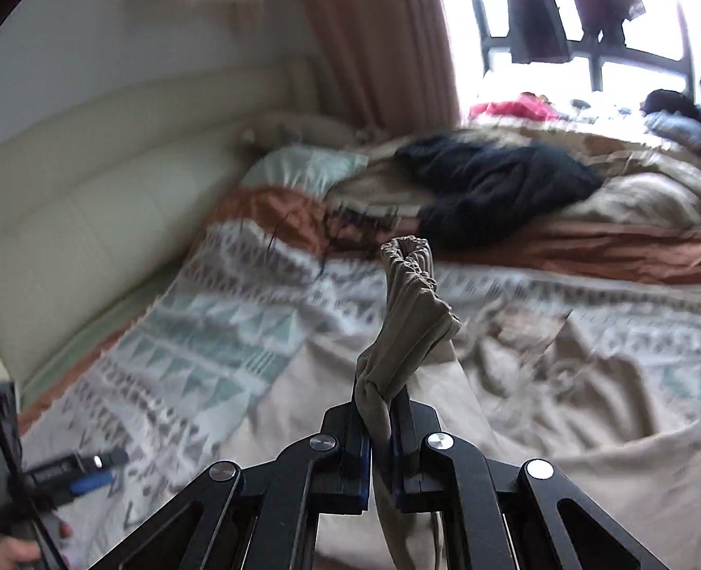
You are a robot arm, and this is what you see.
What's the range from the camera to the surface at (156, 159)?
A: 1213 millimetres B: 841 millimetres
Answer: B
Estimate the distance that separates the surface at (156, 159) and the surface at (374, 247).
A: 315 millimetres B: 492 millimetres C: 1199 millimetres D: 768 millimetres
Answer: D
What is the distance between the camera and the surface at (593, 400)?
A: 683 millimetres B: 435 millimetres C: 1071 millimetres D: 278 millimetres
Answer: D
How far away from the viewer does the surface at (575, 78) sit?
A: 1382 millimetres B: 2987 millimetres
Answer: A
Which object, the surface at (438, 103) or the surface at (374, 247), has more distance to the camera?
A: the surface at (438, 103) B: the surface at (374, 247)
Answer: A
How far back from the lens is the surface at (587, 102)?
A: 572 millimetres B: 2334 millimetres C: 1155 millimetres
Answer: C
What's the depth to the surface at (314, 76)?
A: 2933 millimetres B: 1336 millimetres
Answer: B
